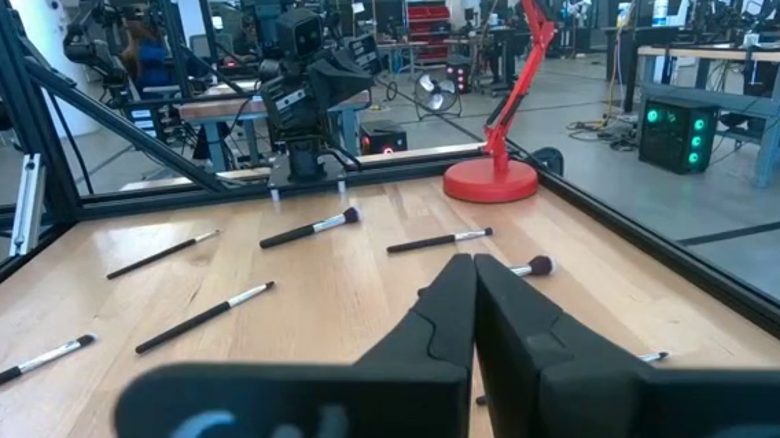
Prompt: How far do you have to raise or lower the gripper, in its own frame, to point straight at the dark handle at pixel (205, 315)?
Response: 192 millimetres down

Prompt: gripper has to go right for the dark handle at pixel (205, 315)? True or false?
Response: False

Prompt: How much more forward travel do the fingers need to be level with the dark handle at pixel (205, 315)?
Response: Roughly 276 millimetres

